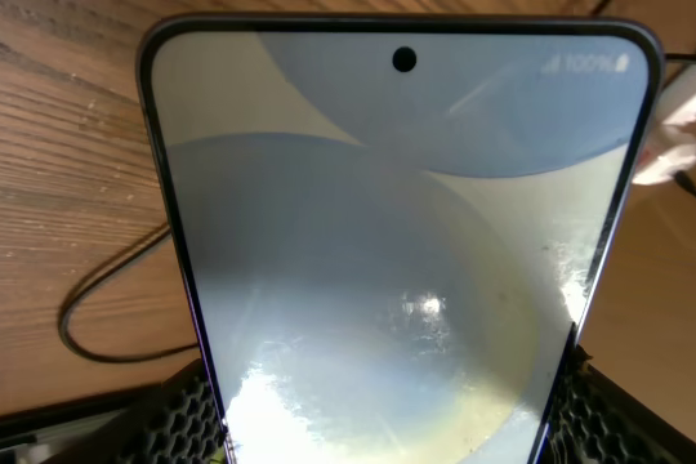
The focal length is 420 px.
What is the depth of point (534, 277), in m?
0.078
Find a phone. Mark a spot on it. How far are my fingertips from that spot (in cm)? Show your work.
Where the fingertips would meet: at (364, 381), depth: about 9.5 cm
Phone: at (395, 152), depth: about 6.6 cm
Forward = object depth - fingertip depth = 6.6 - 9.5 = -2.9 cm
Right of the fingertips: about 0.5 cm
Down from the fingertips: about -4.6 cm
Total distance = sqrt(forward^2 + right^2 + down^2) = sqrt((-2.9)^2 + 0.5^2 + (-4.6)^2) = 5.5 cm
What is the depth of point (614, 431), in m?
0.072
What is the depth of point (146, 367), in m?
0.403
